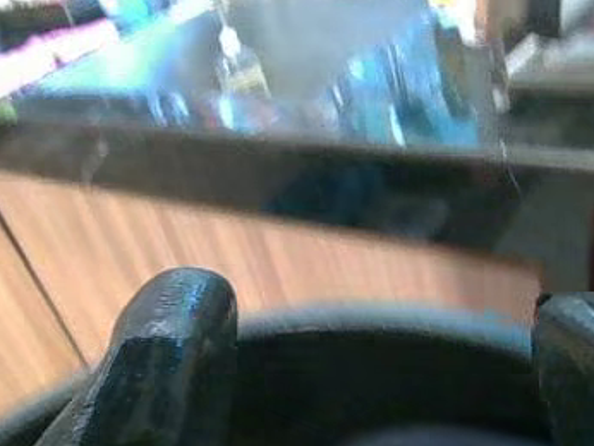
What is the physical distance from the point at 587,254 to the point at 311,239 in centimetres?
30.2

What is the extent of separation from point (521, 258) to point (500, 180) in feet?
0.235

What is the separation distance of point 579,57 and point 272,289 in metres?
0.439

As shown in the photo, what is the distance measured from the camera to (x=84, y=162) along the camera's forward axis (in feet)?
3.026

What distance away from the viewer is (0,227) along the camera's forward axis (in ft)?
4.186

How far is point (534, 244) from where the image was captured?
0.520 m

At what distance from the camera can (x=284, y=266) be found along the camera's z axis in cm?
78.3

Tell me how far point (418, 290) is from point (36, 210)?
2.334 ft

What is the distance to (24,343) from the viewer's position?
53.17 inches

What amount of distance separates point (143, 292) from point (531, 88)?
19.88 inches

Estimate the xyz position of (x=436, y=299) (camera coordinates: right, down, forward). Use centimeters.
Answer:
(13.1, 7.1, 64.4)

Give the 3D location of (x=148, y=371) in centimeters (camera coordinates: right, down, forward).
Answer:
(-1.5, 1.5, 7.1)

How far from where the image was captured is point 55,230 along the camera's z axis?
3.682ft

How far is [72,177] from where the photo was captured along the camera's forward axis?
38.07 inches

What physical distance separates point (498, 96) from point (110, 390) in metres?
0.536

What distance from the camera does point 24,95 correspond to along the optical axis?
104.2 cm

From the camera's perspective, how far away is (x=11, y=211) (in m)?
1.206

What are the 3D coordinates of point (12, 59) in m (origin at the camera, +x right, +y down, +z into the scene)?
(-0.510, -0.295, 1.274)
